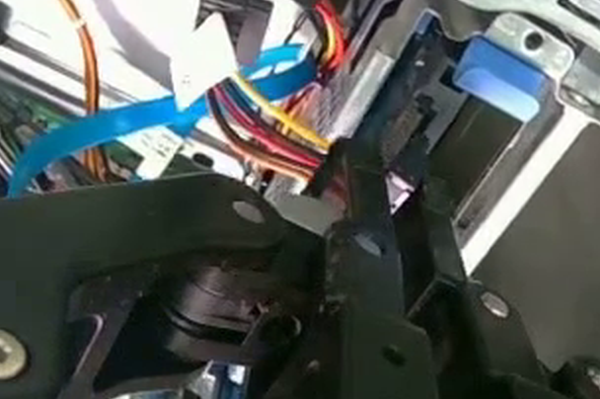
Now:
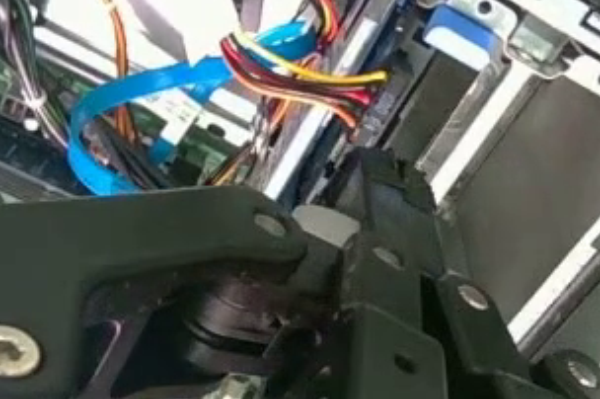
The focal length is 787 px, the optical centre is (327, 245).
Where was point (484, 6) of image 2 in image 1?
[533, 40]
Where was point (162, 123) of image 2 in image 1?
[139, 157]
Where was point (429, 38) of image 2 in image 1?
[461, 81]
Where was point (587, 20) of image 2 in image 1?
out of view
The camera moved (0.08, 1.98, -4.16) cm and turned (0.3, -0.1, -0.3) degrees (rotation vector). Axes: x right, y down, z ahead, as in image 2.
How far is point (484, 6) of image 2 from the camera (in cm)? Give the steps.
In image 1: (533, 40)
Lens distortion: small
With the camera's turn undone = (533, 40) rotated by (-0.3, 0.1, 0.3) degrees = (535, 45)
Parallax in x = 535 - 484 = 51 px
Pixels from centre = 535 - 327 = 208 px
Depth = (focal length · move right - pixels from centre · move ahead) / parallax = (787 · 0.08 - 208 · (-4.16)) / 51 = (62.96 - (-865.28)) / 51 = 928.24 / 51 = 18.2 cm
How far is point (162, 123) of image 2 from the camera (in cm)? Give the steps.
In image 1: (139, 157)
Lens distortion: small
With the camera's turn undone = (139, 157) rotated by (-0.3, 0.1, 0.3) degrees = (141, 160)
Parallax in y = 160 - 123 = 37 px
Pixels from centre = 160 - 245 = -85 px
Depth = (focal length · move down - pixels from centre · move ahead) / parallax = (787 · 1.98 - (-85) · (-4.16)) / 37 = (1558.26 - 353.6) / 37 = 1204.66 / 37 = 32.6 cm
